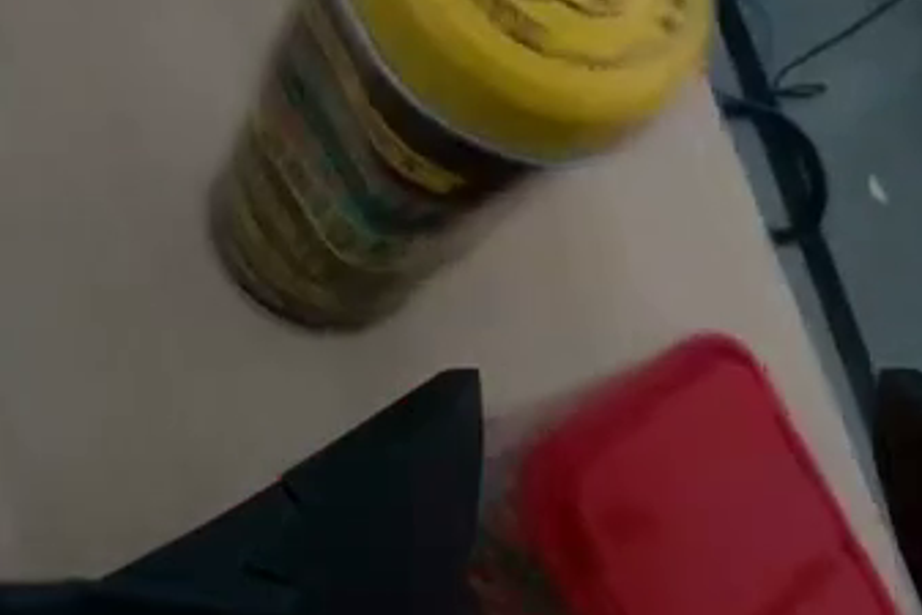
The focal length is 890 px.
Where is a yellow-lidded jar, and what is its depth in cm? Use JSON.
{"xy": [493, 6], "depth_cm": 9.9}
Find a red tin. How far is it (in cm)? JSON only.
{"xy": [712, 539], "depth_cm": 12.4}
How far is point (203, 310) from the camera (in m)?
0.176
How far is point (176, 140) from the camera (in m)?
0.182
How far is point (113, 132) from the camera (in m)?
0.177
